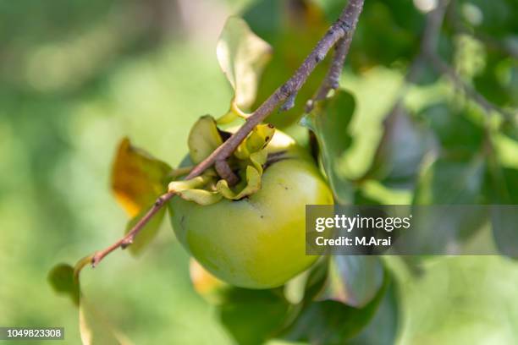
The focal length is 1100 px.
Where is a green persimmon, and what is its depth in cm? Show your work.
Position in the image: (257, 221)
Edges: (203, 265), (318, 171)
Apparent span = √((318 - 203)² + (265 - 171)²) = 149 px
True span ≈ 6.0 cm
Distance from the camera = focal length · true span / apparent span = 1100 · 6.0 / 149 = 44.3 cm
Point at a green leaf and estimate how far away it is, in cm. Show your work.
Position in the image: (333, 138)
Edges: (330, 98), (339, 203)
Apparent span = √((339 - 330)² + (203 - 98)²) = 105 px
True span ≈ 4.5 cm
Distance from the camera = focal length · true span / apparent span = 1100 · 4.5 / 105 = 47.1 cm
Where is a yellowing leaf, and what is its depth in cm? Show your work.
Position in the image: (242, 59)
Edges: (236, 17), (248, 107)
Apparent span = √((248 - 236)² + (107 - 17)²) = 91 px
True span ≈ 3.9 cm
Distance from the camera = focal length · true span / apparent span = 1100 · 3.9 / 91 = 47.1 cm
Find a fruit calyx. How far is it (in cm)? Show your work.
Position in the image: (231, 167)
Edges: (169, 191), (274, 132)
Apparent span = √((274 - 169)² + (191 - 132)²) = 120 px
True span ≈ 4.8 cm
Distance from the camera = focal length · true span / apparent span = 1100 · 4.8 / 120 = 44.0 cm
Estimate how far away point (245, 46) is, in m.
0.472
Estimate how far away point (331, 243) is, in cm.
46.3
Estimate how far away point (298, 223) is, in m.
0.438
